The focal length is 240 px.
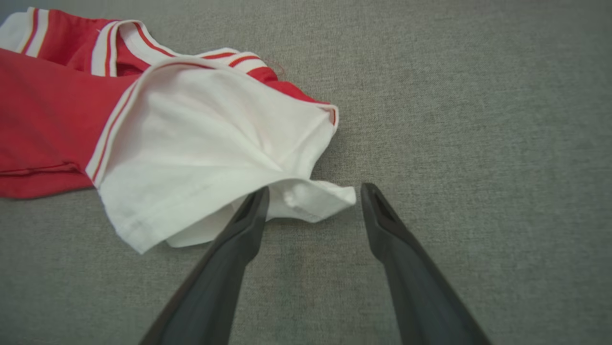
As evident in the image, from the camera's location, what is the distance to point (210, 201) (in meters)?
0.098

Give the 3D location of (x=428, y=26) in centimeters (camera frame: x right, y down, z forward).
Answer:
(8.1, -9.6, 15.3)

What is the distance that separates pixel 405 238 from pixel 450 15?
6.39 inches

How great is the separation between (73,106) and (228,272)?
15.7cm

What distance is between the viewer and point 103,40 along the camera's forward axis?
180 mm

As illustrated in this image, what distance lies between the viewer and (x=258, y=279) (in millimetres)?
119

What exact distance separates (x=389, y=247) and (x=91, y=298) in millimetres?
172

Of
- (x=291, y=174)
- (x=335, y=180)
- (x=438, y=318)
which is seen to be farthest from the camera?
(x=335, y=180)

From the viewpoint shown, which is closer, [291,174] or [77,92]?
[291,174]

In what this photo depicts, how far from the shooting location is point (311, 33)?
16.7 centimetres

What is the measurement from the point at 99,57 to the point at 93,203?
0.378ft

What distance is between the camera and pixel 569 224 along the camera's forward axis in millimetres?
101

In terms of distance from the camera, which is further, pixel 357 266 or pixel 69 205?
pixel 69 205

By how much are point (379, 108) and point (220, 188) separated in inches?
3.79

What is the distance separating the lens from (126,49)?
0.182 metres

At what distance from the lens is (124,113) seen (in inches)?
4.32

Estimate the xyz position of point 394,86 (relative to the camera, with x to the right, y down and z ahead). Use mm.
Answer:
(52, -50, 139)

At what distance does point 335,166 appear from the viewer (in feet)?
0.421

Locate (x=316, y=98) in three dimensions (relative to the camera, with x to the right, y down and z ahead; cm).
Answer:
(0.7, -4.5, 14.4)

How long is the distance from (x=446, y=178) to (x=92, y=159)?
0.182 m

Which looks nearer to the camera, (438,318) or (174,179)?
(438,318)

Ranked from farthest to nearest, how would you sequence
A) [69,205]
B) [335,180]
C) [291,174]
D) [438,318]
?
[69,205] > [335,180] > [291,174] > [438,318]

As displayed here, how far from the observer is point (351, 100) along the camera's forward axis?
0.459ft
